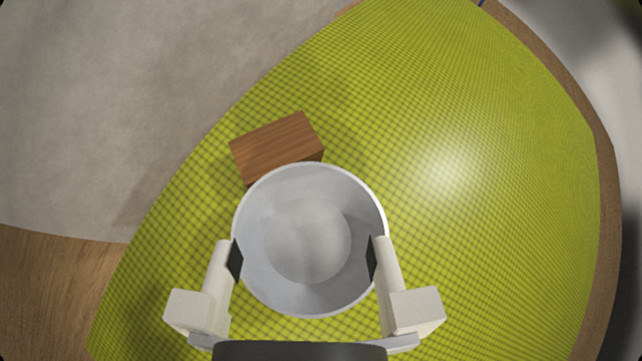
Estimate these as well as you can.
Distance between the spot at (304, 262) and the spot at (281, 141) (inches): 5.3 inches
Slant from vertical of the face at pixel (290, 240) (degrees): 90 deg
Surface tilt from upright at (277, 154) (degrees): 90 deg
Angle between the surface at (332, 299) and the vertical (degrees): 8 deg
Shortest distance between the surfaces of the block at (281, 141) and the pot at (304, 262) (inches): 0.5 inches
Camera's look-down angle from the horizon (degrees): 73 deg
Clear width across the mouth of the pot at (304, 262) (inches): 5.0 inches
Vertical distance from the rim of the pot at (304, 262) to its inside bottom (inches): 2.7 inches
